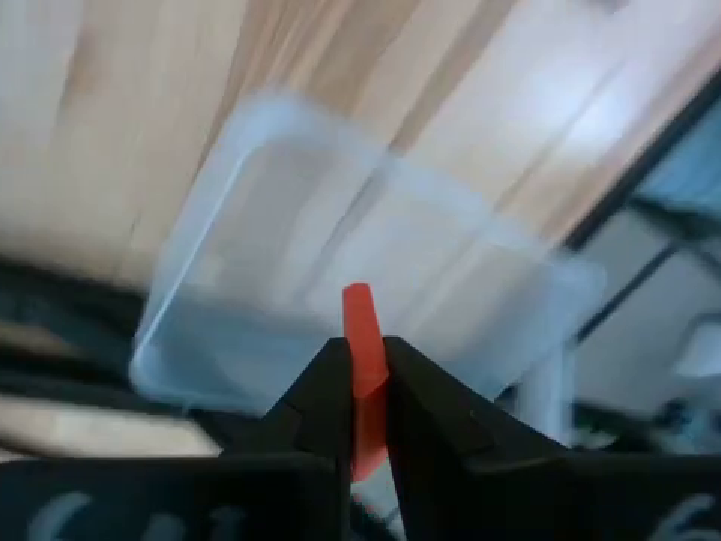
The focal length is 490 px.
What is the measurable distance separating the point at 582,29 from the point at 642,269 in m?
0.190

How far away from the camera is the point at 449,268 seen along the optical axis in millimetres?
295

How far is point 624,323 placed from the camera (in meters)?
0.393

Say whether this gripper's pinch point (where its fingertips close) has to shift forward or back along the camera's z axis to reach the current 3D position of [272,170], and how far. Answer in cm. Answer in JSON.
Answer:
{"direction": "forward", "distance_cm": 11.0}

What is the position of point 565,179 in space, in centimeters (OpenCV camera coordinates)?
(11.4, -5.1, 28.3)

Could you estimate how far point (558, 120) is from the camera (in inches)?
10.12

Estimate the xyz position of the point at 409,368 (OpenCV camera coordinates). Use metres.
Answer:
(0.009, 0.018, 0.088)

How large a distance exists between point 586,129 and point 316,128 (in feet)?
0.487

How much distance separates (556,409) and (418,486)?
0.826 feet

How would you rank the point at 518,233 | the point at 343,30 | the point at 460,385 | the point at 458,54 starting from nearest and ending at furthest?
the point at 460,385
the point at 343,30
the point at 458,54
the point at 518,233

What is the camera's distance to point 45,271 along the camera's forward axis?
0.689 feet

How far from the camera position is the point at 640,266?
35.3 cm

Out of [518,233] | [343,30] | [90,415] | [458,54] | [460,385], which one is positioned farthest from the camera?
[518,233]

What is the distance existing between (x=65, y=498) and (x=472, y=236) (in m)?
0.267

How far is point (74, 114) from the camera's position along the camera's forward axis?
17.9 cm

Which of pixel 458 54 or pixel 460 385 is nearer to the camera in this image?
pixel 460 385

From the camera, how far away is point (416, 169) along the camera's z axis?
24.6 cm

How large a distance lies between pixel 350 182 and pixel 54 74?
0.130 meters

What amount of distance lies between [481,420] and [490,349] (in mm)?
261

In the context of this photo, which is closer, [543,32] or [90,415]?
[543,32]

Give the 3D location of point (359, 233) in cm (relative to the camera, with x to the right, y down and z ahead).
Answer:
(-0.1, -1.9, 25.8)

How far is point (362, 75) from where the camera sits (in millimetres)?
209

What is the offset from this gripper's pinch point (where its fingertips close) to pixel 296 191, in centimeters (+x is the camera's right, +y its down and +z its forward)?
(-3.1, -5.8, 12.0)

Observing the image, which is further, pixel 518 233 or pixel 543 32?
pixel 518 233

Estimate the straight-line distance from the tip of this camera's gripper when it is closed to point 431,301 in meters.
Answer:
0.199

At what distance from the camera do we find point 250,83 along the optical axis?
194 millimetres

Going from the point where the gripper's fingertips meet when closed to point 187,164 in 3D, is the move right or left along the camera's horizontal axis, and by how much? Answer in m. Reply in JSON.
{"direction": "left", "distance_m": 0.076}
